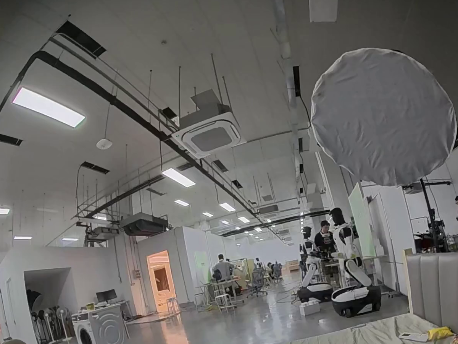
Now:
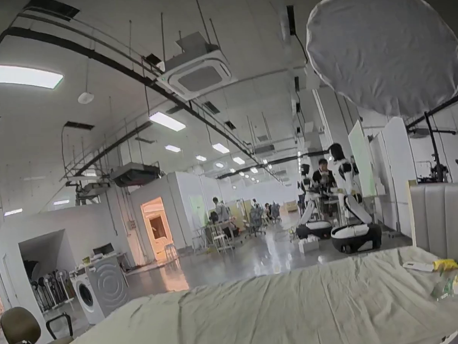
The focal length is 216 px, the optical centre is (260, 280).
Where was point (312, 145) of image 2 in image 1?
[314, 205]
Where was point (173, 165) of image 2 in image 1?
[181, 219]
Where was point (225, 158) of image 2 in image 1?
[231, 216]
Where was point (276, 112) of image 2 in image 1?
[281, 173]
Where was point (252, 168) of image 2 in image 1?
[256, 227]
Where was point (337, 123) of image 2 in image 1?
[338, 184]
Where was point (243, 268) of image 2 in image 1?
[244, 329]
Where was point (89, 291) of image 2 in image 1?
[89, 336]
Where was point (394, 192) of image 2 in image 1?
[392, 253]
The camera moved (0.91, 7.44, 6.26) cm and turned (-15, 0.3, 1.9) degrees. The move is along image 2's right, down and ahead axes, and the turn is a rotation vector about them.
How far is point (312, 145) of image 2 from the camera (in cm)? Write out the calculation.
Match in image 1: (314, 205)
Lens distortion: too large to triangulate
Depth by eye ~ 627.1 cm
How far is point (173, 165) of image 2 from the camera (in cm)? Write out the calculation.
Match in image 1: (181, 219)
Lens distortion: too large to triangulate
Depth by eye ~ 689.2 cm
